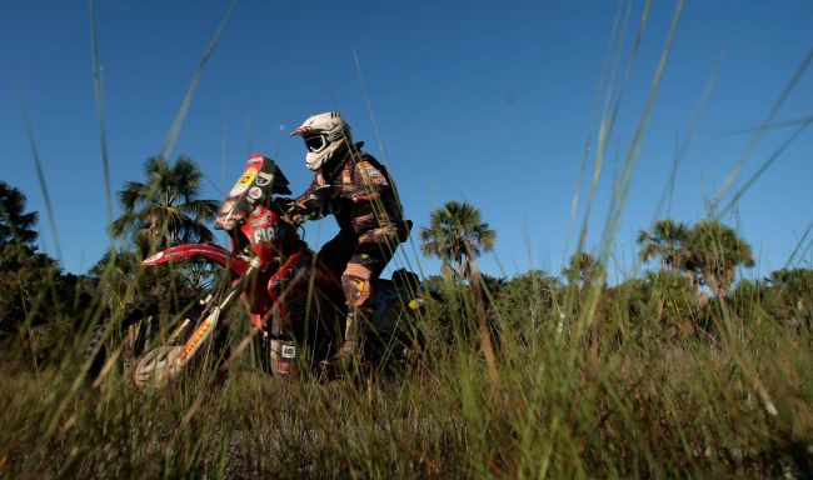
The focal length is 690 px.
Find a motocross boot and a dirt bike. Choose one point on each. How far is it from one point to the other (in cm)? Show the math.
Motocross boot: pixel (348, 345), depth ≈ 391.9 cm
Dirt bike: pixel (283, 288), depth ≈ 380.9 cm
Gap in the image plane ≈ 48.5 cm
Depth gap = 391.9 − 380.9 = 11.0 cm
Total distance = √(gap in the image plane² + depth gap²) = √(48.5² + 11.0²) = 49.7 cm
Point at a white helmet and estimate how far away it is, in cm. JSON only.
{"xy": [323, 138], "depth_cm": 447.8}
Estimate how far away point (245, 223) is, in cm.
395.4
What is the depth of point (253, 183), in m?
3.914
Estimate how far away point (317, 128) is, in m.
4.462
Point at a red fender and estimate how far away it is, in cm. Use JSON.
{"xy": [199, 251], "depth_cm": 372.4}
